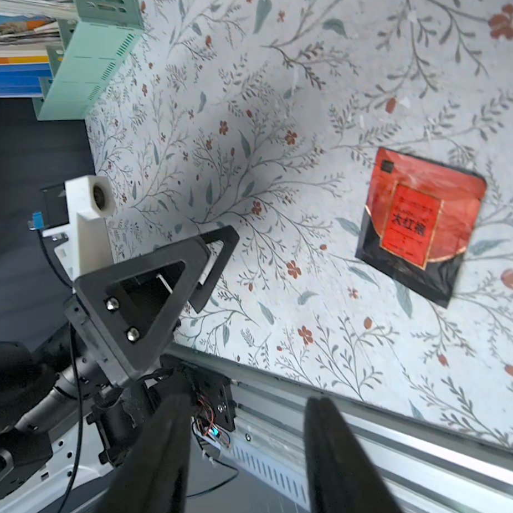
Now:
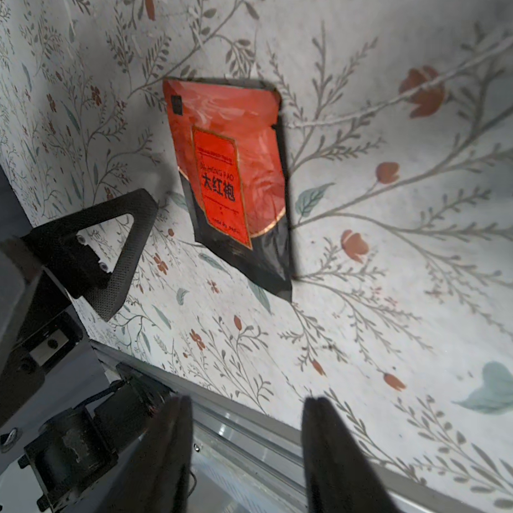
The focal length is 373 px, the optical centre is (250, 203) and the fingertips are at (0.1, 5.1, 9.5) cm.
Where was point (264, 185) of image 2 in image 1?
[454, 231]
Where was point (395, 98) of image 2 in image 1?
out of view
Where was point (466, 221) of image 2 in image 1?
out of view
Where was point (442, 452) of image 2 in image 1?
out of view
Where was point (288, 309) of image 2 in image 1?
[430, 316]
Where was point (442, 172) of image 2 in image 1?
out of view
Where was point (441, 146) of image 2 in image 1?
out of view
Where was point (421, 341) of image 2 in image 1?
out of view
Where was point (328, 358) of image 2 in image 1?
[456, 353]
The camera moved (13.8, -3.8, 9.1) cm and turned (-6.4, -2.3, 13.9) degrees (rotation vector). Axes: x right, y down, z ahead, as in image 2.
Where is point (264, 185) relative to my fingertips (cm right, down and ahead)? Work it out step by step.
Match in image 1: (454, 231)
Lens distortion: small
With the camera's turn undone = (454, 231) rotated by (6.4, 2.3, -13.9) degrees = (471, 137)
Parallax in x = 471 - 264 = 207 px
Pixels from centre = 471 - 250 = 221 px
Depth = (focal length · move right - pixels from centre · move ahead) / parallax = (373 · 13.8 - 221 · 9.1) / 207 = (5147.4 - 2011.1) / 207 = 3136.3 / 207 = 15.2 cm
Right of the camera = (x - centre x) · depth / focal length = (264 - 250) · 15.2 / 373 = 0.6 cm
Down from the camera = (y - centre y) · depth / focal length = (185 - 203) · 15.2 / 373 = -0.7 cm
From the fingertips = (right, down, depth) - fingertips = (0.6, -0.7, 15.2) - (0.1, 5.1, 9.5) = (0.5, -5.8, 5.7) cm
Between the fingers? no
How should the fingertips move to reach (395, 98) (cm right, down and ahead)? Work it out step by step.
Match in image 1: out of view, so can't triangulate
Estimated depth ≈ 10.5 cm
Right of the camera ≈ 4.1 cm
Down from the camera ≈ -2.8 cm
From the fingertips = (right, down, depth) - fingertips = (4.1, -2.8, 10.5) - (0.1, 5.1, 9.5) = (4.0, -7.9, 1.0) cm
Between the fingers? no
